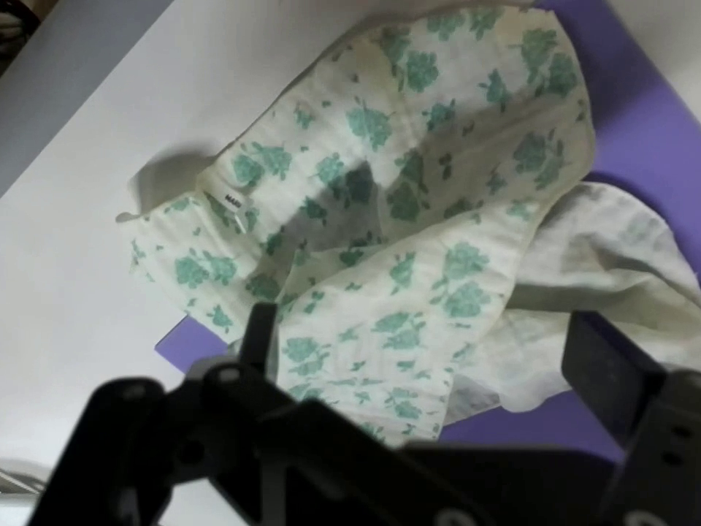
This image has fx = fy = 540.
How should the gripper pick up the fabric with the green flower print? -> Pinch a raised fold gently and lift slowly so the thin fabric doesn't snag or drag other things along.
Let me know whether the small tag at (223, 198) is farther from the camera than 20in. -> nope
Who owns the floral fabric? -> Can't tell from the photo
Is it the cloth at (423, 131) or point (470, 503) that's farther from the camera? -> The cloth at (423, 131) is further.
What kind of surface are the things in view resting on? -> A white surface with a purple sheet
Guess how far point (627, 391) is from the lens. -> Somewhere near 5.2in.
